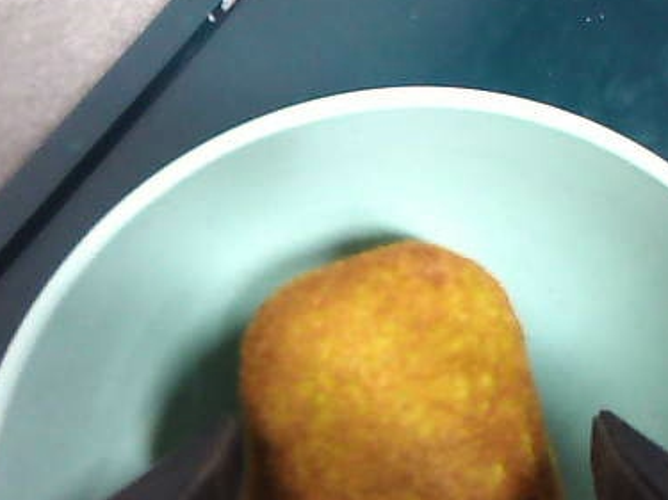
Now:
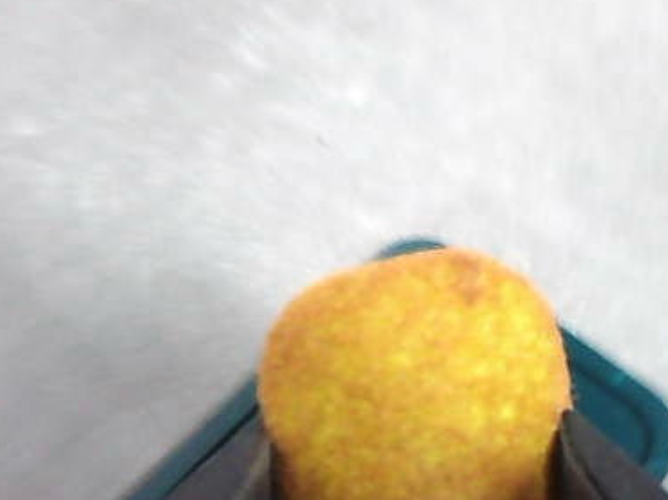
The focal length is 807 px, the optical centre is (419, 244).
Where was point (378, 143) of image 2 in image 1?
out of view
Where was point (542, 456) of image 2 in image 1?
moved
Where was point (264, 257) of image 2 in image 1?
out of view
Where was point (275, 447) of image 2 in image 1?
on the gripper
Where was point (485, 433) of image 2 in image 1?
moved
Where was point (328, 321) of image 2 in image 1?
moved
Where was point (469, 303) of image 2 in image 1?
moved
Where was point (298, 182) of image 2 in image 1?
out of view
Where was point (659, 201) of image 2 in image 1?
out of view
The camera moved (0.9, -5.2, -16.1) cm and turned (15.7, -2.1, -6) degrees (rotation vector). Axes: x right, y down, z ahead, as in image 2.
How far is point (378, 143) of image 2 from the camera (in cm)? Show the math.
Same point in image 1: out of view, so can't triangulate
Depth by eye: about 44.1 cm
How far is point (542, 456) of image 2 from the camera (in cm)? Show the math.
Same point in image 1: it moved, so can't triangulate
Depth by eye: about 11.3 cm
